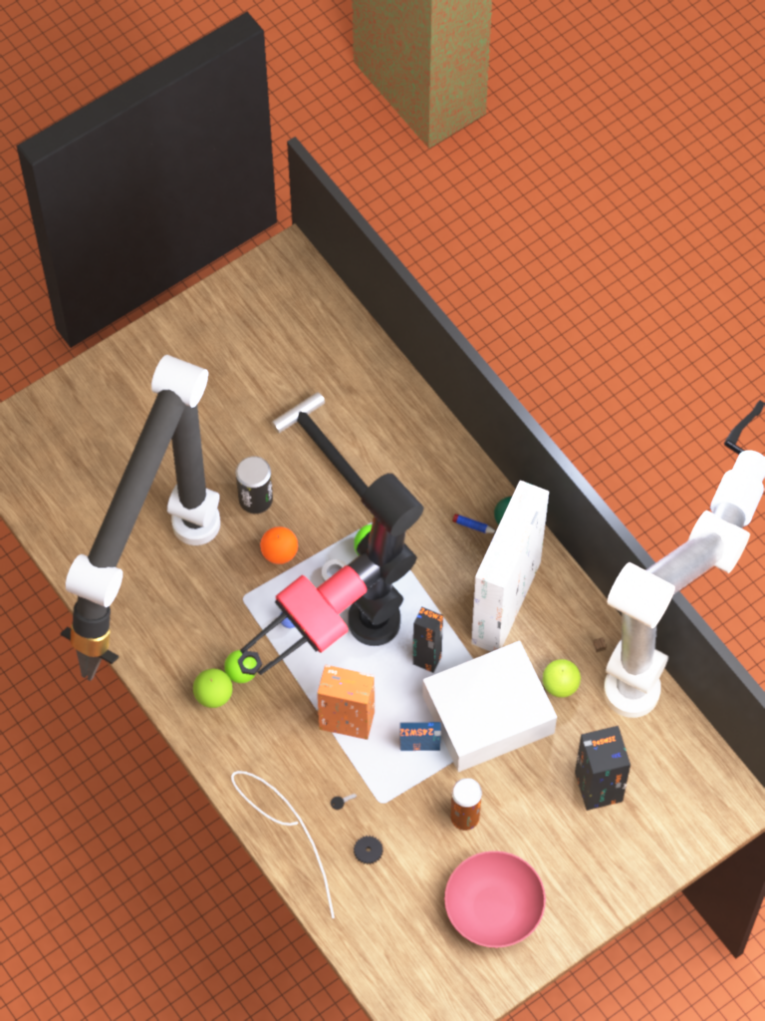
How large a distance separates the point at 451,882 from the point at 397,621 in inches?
20.48

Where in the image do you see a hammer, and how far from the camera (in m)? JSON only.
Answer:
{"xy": [319, 438], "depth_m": 5.370}

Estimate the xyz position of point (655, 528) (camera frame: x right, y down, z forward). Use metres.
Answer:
(0.618, 0.042, 6.272)

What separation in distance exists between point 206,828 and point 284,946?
1.031 feet

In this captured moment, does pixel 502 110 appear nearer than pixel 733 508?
No

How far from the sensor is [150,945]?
584.3 centimetres

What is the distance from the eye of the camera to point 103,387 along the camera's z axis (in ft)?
17.880

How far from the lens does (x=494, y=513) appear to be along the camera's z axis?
17.324 feet

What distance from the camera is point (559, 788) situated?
199.86 inches

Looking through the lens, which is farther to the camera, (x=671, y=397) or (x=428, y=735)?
(x=671, y=397)

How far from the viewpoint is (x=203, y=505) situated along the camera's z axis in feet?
17.042

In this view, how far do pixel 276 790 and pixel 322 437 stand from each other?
72.1cm

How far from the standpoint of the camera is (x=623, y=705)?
5111 millimetres

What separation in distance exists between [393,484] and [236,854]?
140.3 cm

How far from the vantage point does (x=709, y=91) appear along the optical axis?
679.9 centimetres

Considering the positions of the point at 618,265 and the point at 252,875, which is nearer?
the point at 252,875

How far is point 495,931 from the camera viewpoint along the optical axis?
495.1 cm

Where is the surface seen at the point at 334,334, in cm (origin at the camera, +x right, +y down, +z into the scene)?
(-9.6, -34.9, 550.1)
